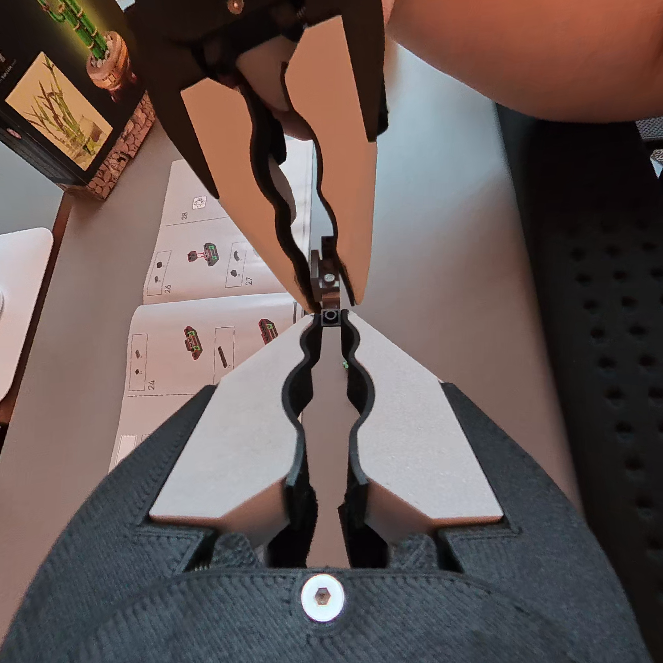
Is distance camera to the desk at [437, 271] smaller than 480 millimetres? Answer in JSON. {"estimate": true}
If you stretched a string from the small black stud at [331, 316] straight to the point at [179, 136], how long would it be, in millimeters? Answer in JSON. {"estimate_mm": 96}
Is the camera more than 240 millimetres away from the small black stud at [331, 316]? Answer in JSON. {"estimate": false}
Determine whether the point at [24, 61] is positioned at a distance of less than 220 millimetres from the camera. Answer in JSON. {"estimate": false}
Which is the closer of the two, the point at [478, 266] or the point at [179, 136]? Answer in JSON. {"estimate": "point at [179, 136]"}
